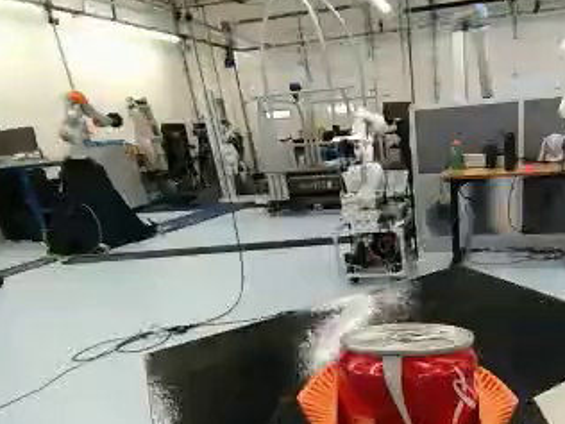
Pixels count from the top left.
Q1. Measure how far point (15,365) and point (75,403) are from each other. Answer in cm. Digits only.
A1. 71.0

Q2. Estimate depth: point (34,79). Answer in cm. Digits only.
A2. 658.0

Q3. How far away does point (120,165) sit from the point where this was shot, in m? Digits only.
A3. 6.987

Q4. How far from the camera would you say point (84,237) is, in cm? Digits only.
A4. 528.9

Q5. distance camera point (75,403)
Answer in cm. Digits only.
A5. 202.9

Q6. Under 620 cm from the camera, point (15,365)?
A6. yes

